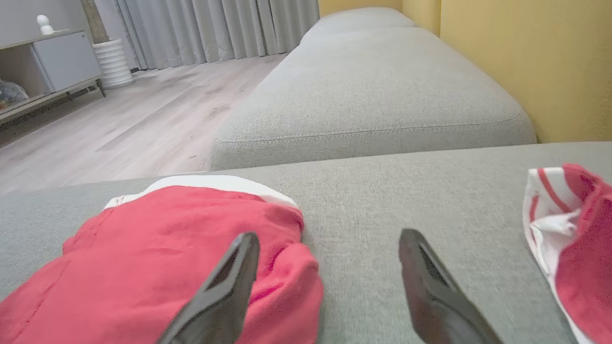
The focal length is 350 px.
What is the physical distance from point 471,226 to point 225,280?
19.5 cm

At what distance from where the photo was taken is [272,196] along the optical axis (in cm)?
23.8

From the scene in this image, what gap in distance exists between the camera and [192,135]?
67.41 inches

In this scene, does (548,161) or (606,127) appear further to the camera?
(606,127)

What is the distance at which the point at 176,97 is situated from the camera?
2.487 meters

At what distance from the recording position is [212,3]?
3.503m

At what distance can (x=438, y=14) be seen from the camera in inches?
56.15

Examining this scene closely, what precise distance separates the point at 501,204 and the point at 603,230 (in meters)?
0.102

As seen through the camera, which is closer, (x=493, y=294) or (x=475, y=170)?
(x=493, y=294)

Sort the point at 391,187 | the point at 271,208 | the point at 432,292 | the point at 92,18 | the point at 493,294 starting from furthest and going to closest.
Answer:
1. the point at 92,18
2. the point at 391,187
3. the point at 271,208
4. the point at 493,294
5. the point at 432,292

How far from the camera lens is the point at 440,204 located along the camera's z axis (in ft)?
0.847

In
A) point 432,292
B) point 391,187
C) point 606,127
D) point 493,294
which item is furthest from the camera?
point 606,127

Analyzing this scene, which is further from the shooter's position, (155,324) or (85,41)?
(85,41)

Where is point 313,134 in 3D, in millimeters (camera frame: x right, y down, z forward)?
(12, -58, 570)

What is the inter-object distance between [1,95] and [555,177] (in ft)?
9.518

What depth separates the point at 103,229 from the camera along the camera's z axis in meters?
0.219

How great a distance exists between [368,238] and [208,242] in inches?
4.11

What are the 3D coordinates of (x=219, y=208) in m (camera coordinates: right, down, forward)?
(-0.050, 0.021, 0.204)

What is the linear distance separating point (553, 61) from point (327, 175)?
1.449ft

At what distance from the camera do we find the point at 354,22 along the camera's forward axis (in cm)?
178.6

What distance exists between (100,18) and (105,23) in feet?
0.889

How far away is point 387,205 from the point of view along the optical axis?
10.51 inches

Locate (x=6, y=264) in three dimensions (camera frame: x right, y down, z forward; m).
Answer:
(-0.233, 0.072, 0.268)
